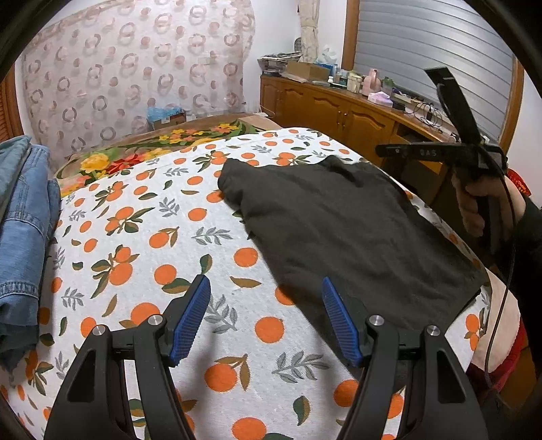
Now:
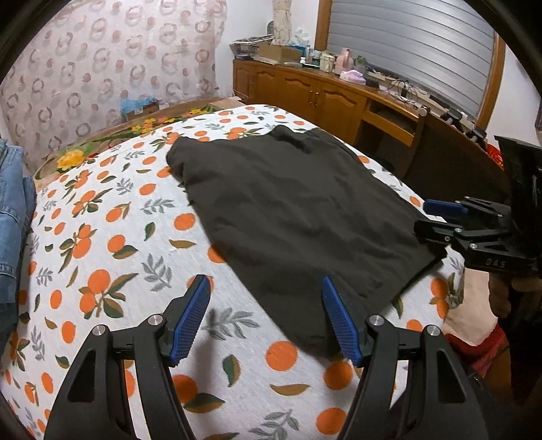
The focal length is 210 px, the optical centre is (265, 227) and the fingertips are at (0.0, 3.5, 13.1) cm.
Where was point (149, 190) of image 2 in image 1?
[200, 216]
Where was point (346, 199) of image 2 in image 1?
[402, 241]
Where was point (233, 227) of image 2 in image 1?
[300, 266]
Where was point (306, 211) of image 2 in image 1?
[368, 252]
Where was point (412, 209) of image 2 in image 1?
[453, 248]
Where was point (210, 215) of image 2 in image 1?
[272, 251]
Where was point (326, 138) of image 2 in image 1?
[375, 171]
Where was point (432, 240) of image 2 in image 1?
[469, 279]
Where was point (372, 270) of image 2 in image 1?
[430, 313]
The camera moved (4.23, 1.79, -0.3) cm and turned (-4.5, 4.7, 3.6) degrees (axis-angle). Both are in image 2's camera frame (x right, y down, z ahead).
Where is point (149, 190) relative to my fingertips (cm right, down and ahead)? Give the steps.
In image 1: (200, 216)
Lens distortion: too large to triangulate
Estimated depth ≈ 20.1 cm
Right of the camera ≈ -12.7 cm
Down from the camera ≈ -4.1 cm
From the fingertips = (right, down, depth) - fingertips = (-12.7, -4.1, 20.1) - (0.0, 3.5, 13.1) = (-12.7, -7.6, 7.0) cm
Between the fingers? no
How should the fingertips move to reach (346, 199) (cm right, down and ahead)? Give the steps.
In image 1: (402, 241)
Lens distortion: too large to triangulate
Estimated depth ≈ 19.1 cm
Right of the camera ≈ 7.8 cm
Down from the camera ≈ -2.7 cm
From the fingertips = (right, down, depth) - fingertips = (7.8, -2.7, 19.1) - (0.0, 3.5, 13.1) = (7.8, -6.2, 6.0) cm
Between the fingers? no
